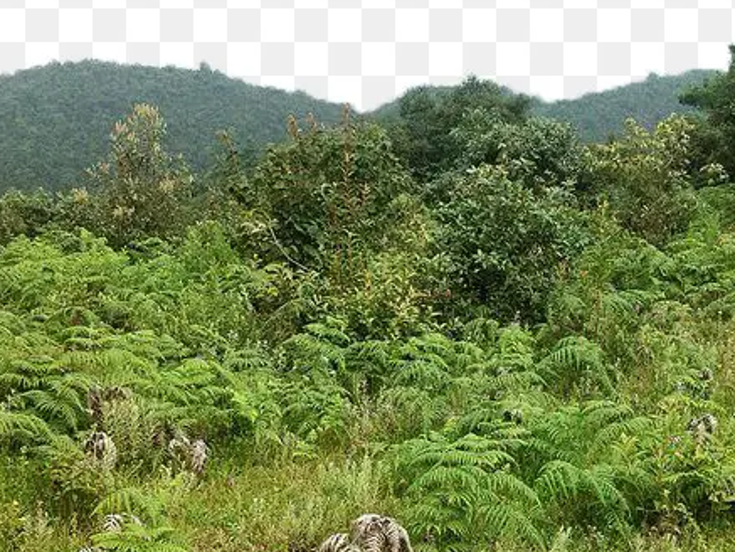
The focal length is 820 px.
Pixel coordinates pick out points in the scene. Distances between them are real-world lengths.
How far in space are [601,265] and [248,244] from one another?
195 inches

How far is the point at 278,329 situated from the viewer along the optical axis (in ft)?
30.5

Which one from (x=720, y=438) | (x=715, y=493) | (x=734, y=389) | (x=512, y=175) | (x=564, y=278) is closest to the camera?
(x=715, y=493)

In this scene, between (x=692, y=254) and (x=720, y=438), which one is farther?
(x=692, y=254)

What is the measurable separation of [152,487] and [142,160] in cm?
1757

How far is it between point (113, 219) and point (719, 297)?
11.7 metres

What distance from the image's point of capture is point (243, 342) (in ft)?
29.1

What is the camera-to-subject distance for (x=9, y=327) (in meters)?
8.05

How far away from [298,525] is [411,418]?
6.67 ft

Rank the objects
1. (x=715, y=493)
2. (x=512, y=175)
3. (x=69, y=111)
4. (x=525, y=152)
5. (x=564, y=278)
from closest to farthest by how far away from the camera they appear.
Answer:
(x=715, y=493)
(x=564, y=278)
(x=512, y=175)
(x=525, y=152)
(x=69, y=111)

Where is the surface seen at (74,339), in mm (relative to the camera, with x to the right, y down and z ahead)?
(-2467, 550, 7199)

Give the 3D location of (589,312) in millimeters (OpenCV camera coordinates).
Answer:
(2621, 423, 9446)

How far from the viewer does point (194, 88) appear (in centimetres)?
5128

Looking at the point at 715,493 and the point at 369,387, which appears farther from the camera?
the point at 369,387

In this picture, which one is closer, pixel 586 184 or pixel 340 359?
pixel 340 359

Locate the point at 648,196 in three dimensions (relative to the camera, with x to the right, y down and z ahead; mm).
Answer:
(4972, -1415, 14227)

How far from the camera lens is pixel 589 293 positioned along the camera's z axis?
9.82 m

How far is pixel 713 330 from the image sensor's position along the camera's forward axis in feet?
30.0

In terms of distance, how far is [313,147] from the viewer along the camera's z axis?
1295 centimetres

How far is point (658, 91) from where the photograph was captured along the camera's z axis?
35.1m

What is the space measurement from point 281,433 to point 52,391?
1.83 m

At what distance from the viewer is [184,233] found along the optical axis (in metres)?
15.2

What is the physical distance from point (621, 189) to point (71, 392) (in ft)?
35.5
